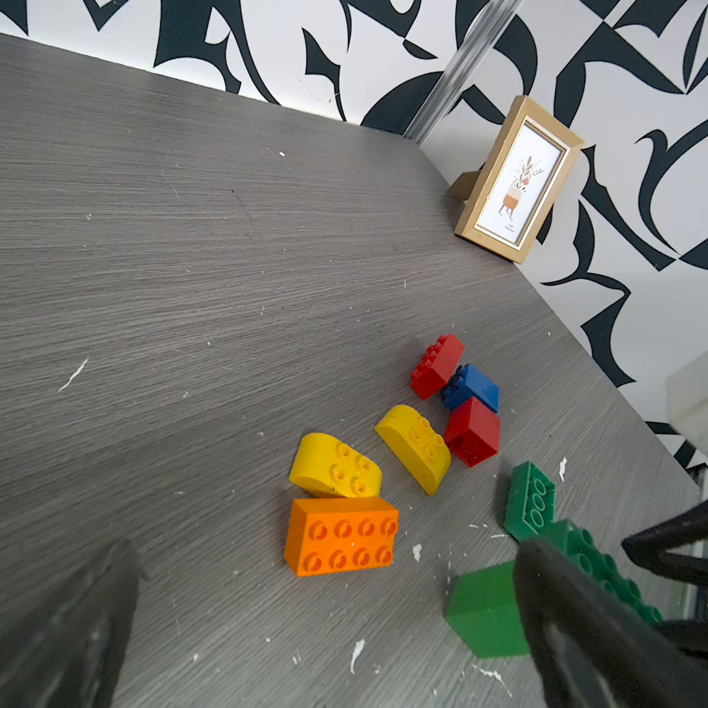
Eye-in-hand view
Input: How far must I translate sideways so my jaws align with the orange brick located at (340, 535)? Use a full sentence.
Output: Lining my fingers up with the orange brick located at (340, 535) takes a sideways move of 1.1 centimetres to the right.
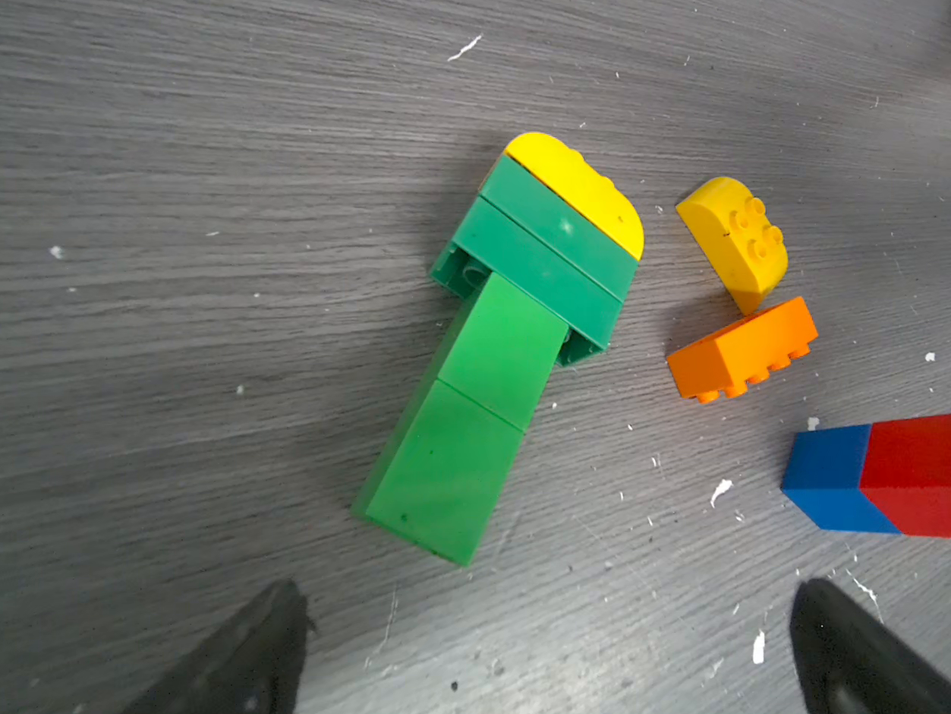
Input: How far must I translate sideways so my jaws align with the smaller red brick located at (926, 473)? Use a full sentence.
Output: Lining my fingers up with the smaller red brick located at (926, 473) takes a sideways move of 14.4 centimetres to the right.
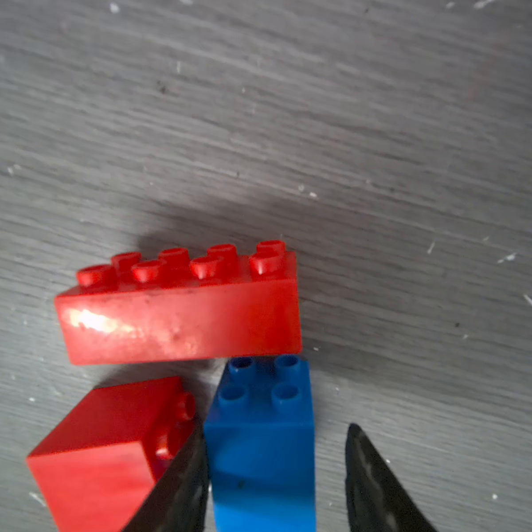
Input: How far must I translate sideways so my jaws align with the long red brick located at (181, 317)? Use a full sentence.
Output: Lining my fingers up with the long red brick located at (181, 317) takes a sideways move of 2.8 centimetres to the left.
